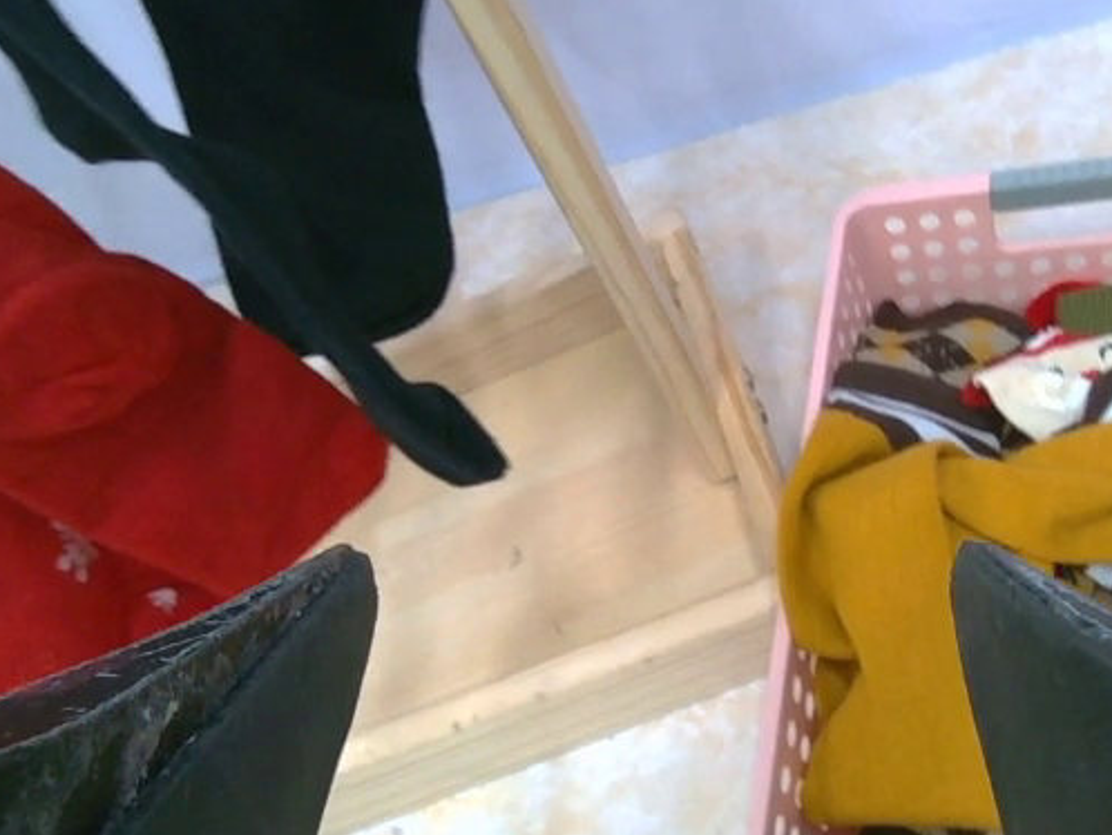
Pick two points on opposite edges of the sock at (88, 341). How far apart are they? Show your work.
Actual span ≈ 7.1 cm
Edge pixels: (1, 489), (138, 259)
Span in pixels = √((138 - 1)² + (489 - 259)²) = 268 px
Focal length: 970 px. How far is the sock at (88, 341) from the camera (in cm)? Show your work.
Distance from the camera = focal length · actual span / span in pixels = 970 · 7.1 / 268 = 25.7 cm
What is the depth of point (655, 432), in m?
0.487
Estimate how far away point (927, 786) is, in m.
0.284
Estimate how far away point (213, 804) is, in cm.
9.6
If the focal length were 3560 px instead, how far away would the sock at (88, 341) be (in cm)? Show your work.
Distance from the camera = focal length · actual span / span in pixels = 3560 · 7.1 / 268 = 94.3 cm
